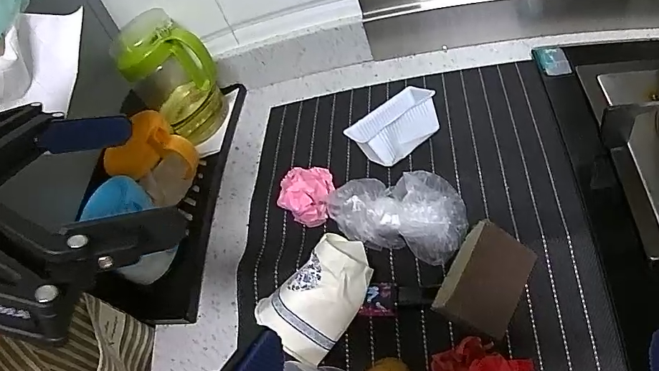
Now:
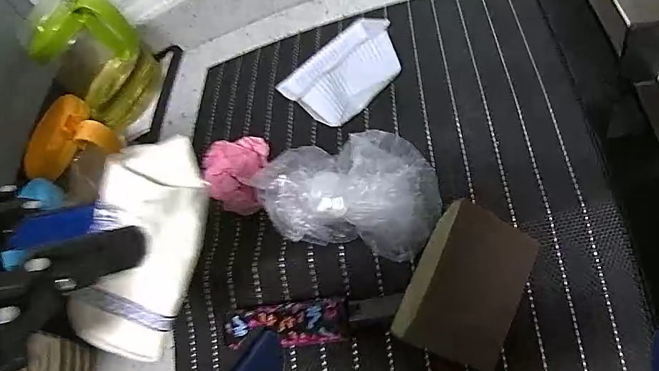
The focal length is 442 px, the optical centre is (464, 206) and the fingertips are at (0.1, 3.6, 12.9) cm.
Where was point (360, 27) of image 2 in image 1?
[408, 93]
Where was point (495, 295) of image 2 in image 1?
[505, 286]
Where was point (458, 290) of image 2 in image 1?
[480, 279]
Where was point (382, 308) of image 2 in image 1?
[419, 296]
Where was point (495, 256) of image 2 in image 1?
[505, 263]
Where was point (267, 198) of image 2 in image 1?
[339, 212]
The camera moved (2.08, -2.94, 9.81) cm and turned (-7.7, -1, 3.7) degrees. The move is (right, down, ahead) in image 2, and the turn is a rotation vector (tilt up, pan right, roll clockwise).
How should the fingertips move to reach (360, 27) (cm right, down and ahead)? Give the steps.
In image 1: (408, 93)
Lens distortion: too large to triangulate
Depth: about 29.5 cm
Right of the camera: about -7.5 cm
Down from the camera: about -12.9 cm
Offset = (right, down, depth) - fingertips = (-7.5, -12.9, 29.5) - (0.1, 3.6, 12.9) = (-7.6, -16.5, 16.6) cm
Between the fingers? no
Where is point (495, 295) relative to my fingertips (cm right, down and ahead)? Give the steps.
In image 1: (505, 286)
Lens distortion: small
Without the rotation = (505, 286) rotated by (7.7, 1, -3.7) degrees = (515, 223)
Shift in y = 223 - 295 = -72 px
Pixels from centre = 223 - 206 = 17 px
Depth = (focal length * move down - pixels from centre * move ahead) / shift = (442 * (-2.94) - 17 * 9.81) / (-72) = (-1299.48 - 166.77) / (-72) = -1466.25 / (-72) = 20.4 cm
Right of the camera = (x - centre x) * depth / focal length = (495 - 464) * 20.4 / 442 = 1.4 cm
Down from the camera = (y - centre y) * depth / focal length = (295 - 206) * 20.4 / 442 = 4.1 cm
Offset = (right, down, depth) - fingertips = (1.4, 4.1, 20.4) - (0.1, 3.6, 12.9) = (1.3, 0.5, 7.5) cm
Between the fingers? no
